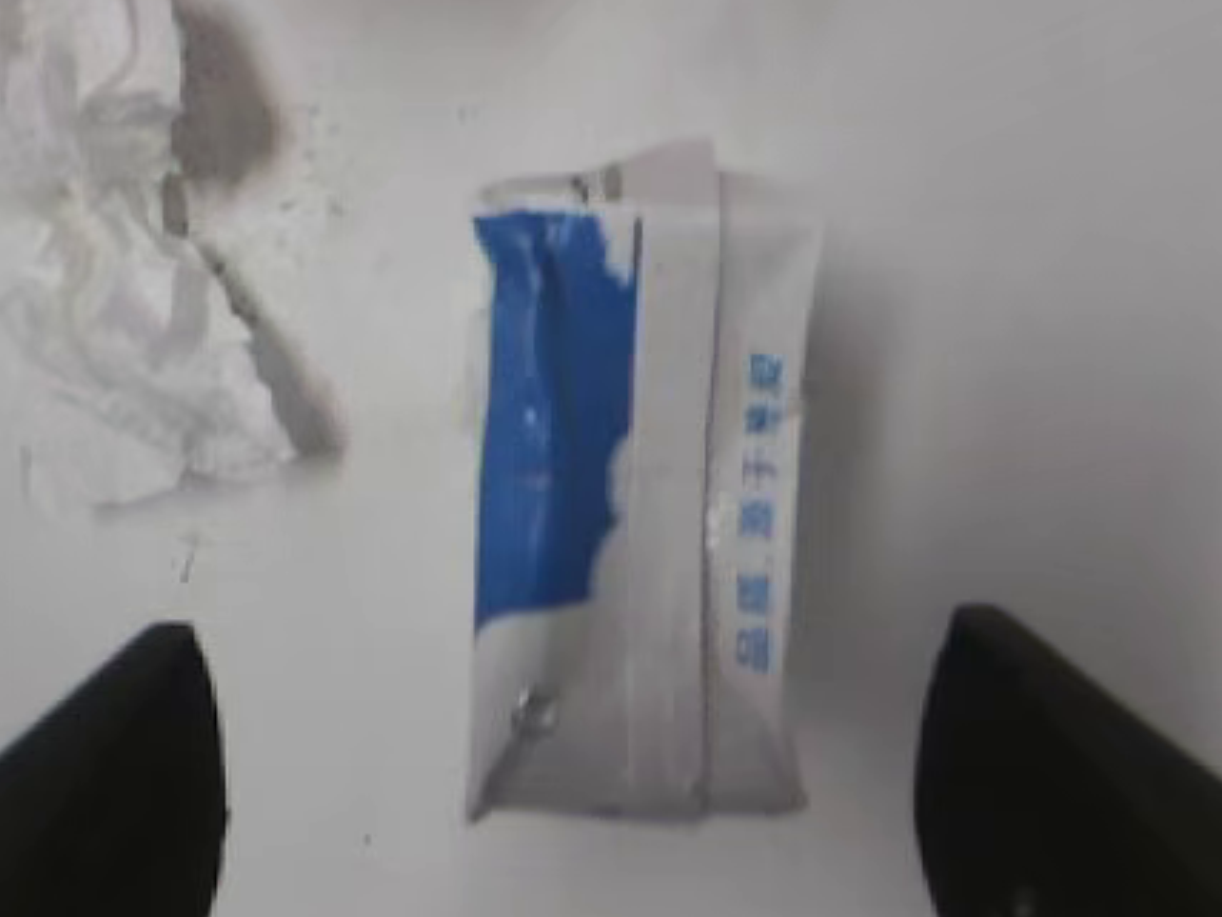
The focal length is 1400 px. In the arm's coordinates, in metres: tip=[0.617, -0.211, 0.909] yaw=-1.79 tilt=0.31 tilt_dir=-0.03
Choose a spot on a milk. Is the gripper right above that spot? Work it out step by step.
Milk: at (626, 524)
Going straight down, the gripper lands at: (584, 662)
Gap right in the picture ≈ 0.004 m
Gap up in the picture ≈ 0.014 m
Picture right, in the arm's axes = (cos(yaw), sin(yaw)) = (cos(-1.79), sin(-1.79)) = (-0.217, -0.976)
Picture up, in the arm's axes = (-sin(yaw), cos(yaw)) = (0.976, -0.217)
Move = gap right × picture right + gap up × picture up = 0.004 × (-0.217, -0.976) + 0.014 × (0.976, -0.217) = (0.013, -0.007) m
Target = tip + move = (0.617, -0.211) + (0.013, -0.007) = (0.630, -0.218) m
Distance to move = √(0.013² + (-0.007)²) = 0.015 m
Lined up (within 0.02 m)? 0.015 < 0.02, so yes
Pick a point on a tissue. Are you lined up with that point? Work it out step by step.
Tissue: at (101, 267)
Going straight down, the gripper lands at: (584, 662)
Gap right in the picture ≈ -0.080 m
Gap up in the picture ≈ 0.041 m
Picture right, in the arm's axes = (cos(yaw), sin(yaw)) = (cos(-1.79), sin(-1.79)) = (-0.217, -0.976)
Picture up, in the arm's axes = (-sin(yaw), cos(yaw)) = (0.976, -0.217)
Move = gap right × picture right + gap up × picture up = -0.080 × (-0.217, -0.976) + 0.041 × (0.976, -0.217) = (0.057, 0.069) m
Target = tip + move = (0.617, -0.211) + (0.057, 0.069) = (0.674, -0.142) m
Distance to move = √(0.057² + 0.069²) = 0.089 m
Lined up (within 0.02 m)? 0.089 ≥ 0.02, so no
